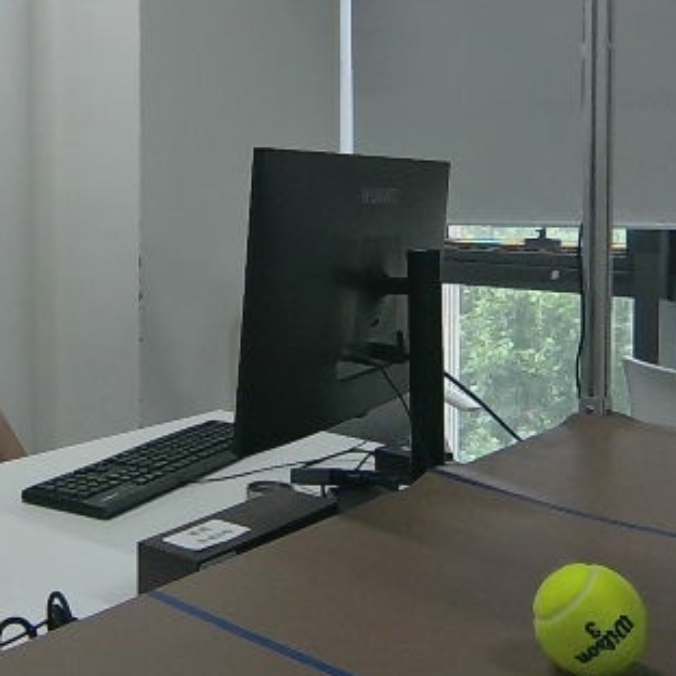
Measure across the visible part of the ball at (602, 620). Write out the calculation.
True size ≈ 6.8 cm
Edges: (534, 620), (646, 620)
Size in the image = 646 − 534 = 112 px
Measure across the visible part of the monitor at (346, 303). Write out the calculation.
True size ≈ 31.6 cm
Edges: (339, 422), (357, 154)
Size in the image = √((357 − 339)² + (422 − 154)²) = 269 px
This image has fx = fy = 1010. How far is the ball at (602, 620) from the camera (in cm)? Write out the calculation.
Distance from the camera = focal length × true size ÷ size in the image = 1010 × 6.8 ÷ 112 = 61.3 cm
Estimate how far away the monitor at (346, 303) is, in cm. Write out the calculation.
Distance from the camera = focal length × true size ÷ size in the image = 1010 × 31.6 ÷ 269 = 118.6 cm
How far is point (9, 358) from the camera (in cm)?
254.0
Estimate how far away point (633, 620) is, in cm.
62.0
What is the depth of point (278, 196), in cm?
101.9
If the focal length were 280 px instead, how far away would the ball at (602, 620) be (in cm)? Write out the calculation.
Distance from the camera = focal length × true size ÷ size in the image = 280 × 6.8 ÷ 112 = 17.0 cm
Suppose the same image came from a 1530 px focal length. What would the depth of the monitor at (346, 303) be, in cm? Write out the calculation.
Distance from the camera = focal length × true size ÷ size in the image = 1530 × 31.6 ÷ 269 = 179.7 cm
